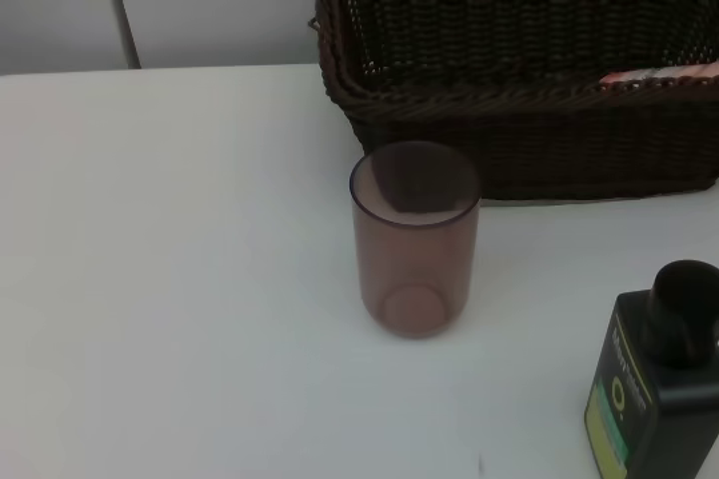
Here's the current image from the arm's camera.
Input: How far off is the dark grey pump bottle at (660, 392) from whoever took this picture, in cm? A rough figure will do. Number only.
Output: 33
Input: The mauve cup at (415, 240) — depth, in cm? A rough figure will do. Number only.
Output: 40
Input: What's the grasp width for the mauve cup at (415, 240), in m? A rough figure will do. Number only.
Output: 0.06
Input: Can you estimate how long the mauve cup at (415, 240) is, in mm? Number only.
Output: 110
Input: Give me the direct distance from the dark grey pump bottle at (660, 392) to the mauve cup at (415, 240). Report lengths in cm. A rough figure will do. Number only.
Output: 14
